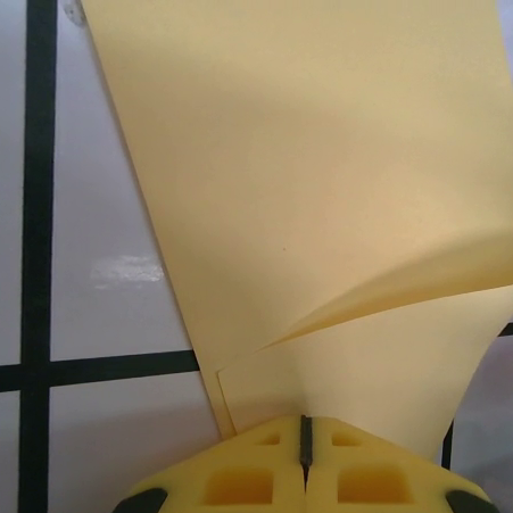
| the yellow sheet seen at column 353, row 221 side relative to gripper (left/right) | right |
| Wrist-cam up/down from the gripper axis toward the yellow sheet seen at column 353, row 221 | up |
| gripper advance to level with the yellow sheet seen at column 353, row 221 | 27 mm |
